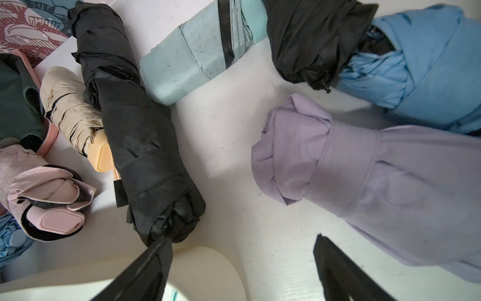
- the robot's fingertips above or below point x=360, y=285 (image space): above
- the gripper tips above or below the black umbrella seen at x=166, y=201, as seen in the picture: below
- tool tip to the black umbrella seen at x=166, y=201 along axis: 5.1 cm
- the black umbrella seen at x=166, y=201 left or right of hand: left
